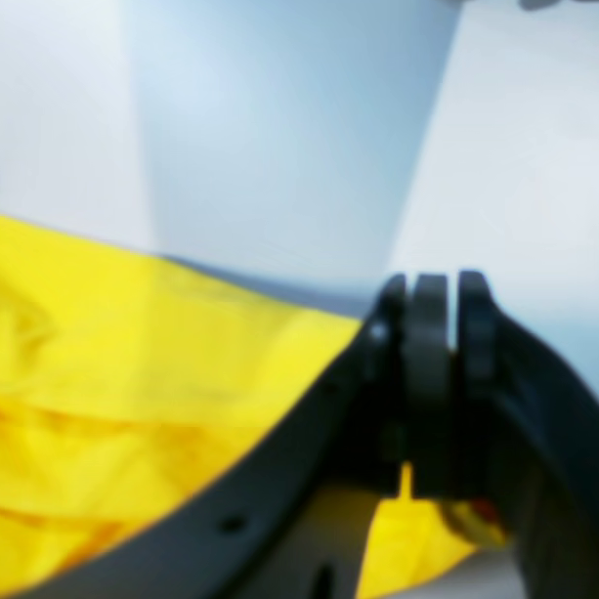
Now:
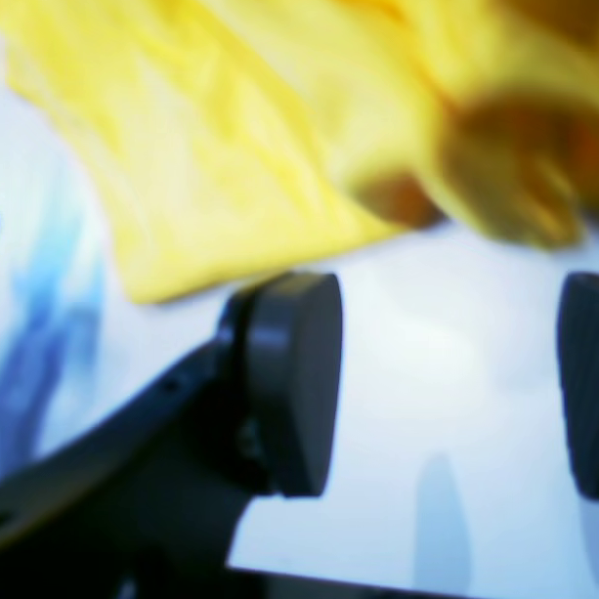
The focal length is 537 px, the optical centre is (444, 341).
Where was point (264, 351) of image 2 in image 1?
moved
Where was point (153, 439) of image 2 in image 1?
on the gripper
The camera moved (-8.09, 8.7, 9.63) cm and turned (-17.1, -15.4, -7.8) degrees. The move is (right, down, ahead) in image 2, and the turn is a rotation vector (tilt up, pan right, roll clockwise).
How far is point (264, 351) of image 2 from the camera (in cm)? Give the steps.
In image 1: it moved, so can't triangulate
Estimated depth ≈ 8.1 cm
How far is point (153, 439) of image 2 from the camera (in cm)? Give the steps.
In image 1: it moves with the camera, so can't triangulate
Estimated depth ≈ 6.8 cm
